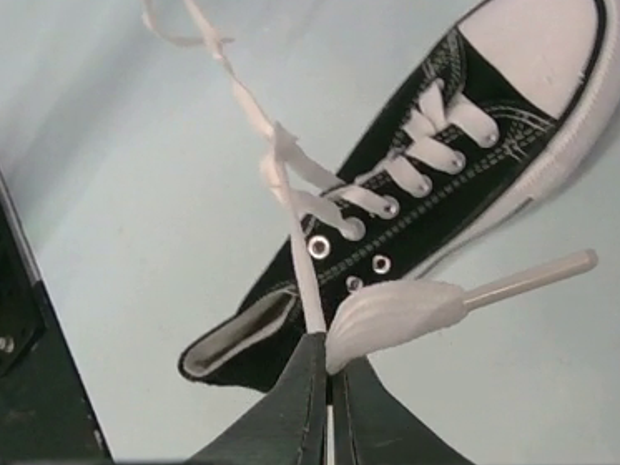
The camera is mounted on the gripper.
For this image, is pixel (x=487, y=161) less than 51 cm away from the camera? Answer yes or no.
Yes.

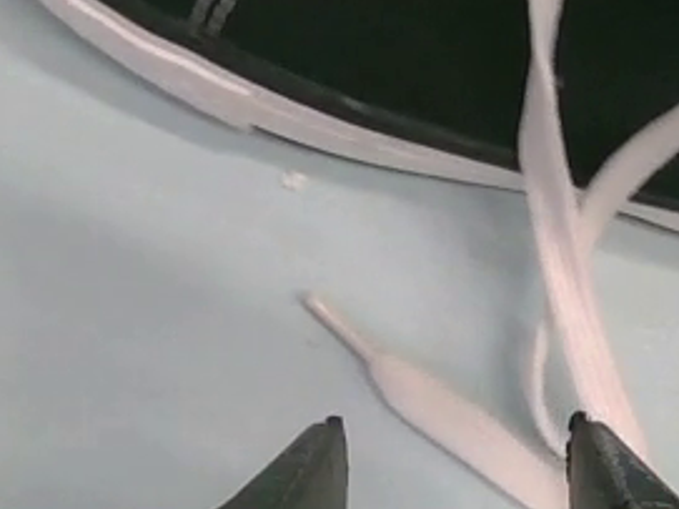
For this image, is pixel (x=570, y=199) less than 28 cm away from the camera? Answer yes or no.
Yes.

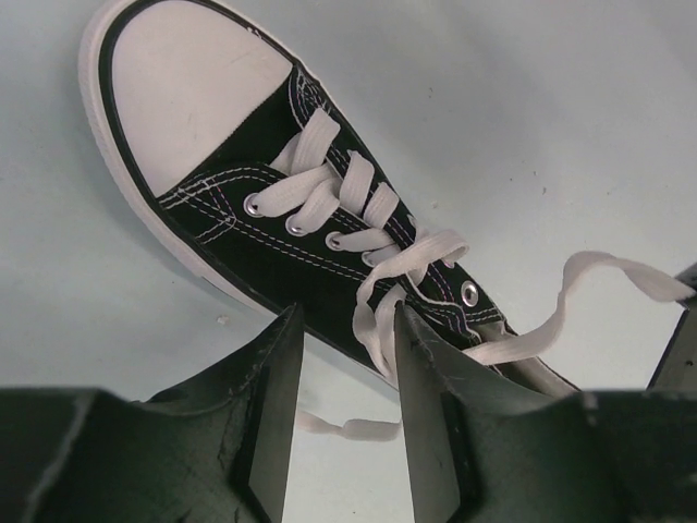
For this image, is pixel (x=618, y=132) less than 40 cm away from the camera? Answer yes or no.
Yes.

